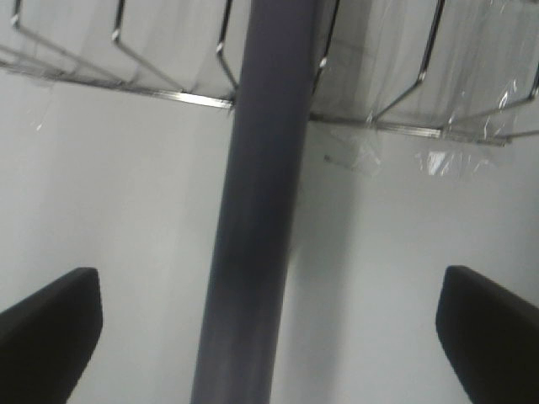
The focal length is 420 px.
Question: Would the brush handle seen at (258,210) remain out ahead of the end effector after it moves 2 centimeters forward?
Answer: Yes.

